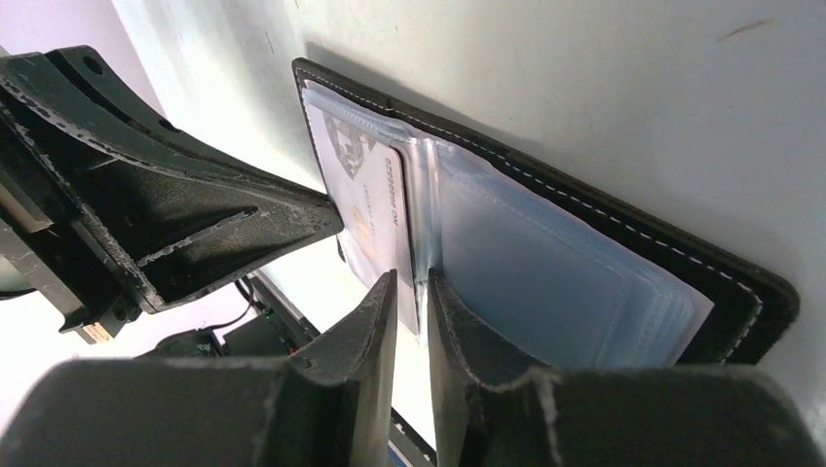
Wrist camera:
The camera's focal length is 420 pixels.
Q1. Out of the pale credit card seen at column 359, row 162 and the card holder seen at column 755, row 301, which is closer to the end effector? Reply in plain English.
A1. The nearer one: the pale credit card.

